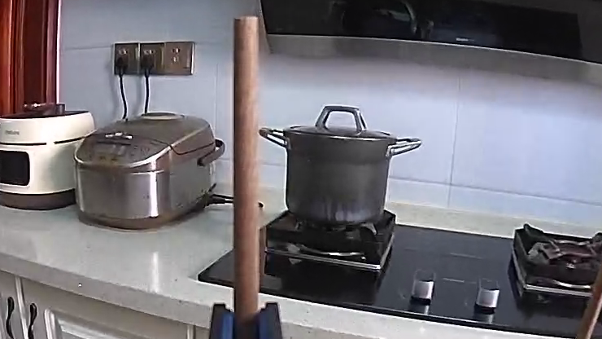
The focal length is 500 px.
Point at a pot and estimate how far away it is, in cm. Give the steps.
Position in the image: (336, 180)
Endpoints: (287, 185), (418, 139)
Size in the image = √((418 − 287)² + (185 − 139)²) = 139 px
True size ≈ 25.3 cm
Depth = focal length × true size ÷ size in the image = 500 × 25.3 ÷ 139 = 91.0 cm
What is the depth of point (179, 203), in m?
1.067
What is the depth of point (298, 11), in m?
1.018
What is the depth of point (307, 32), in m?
1.045
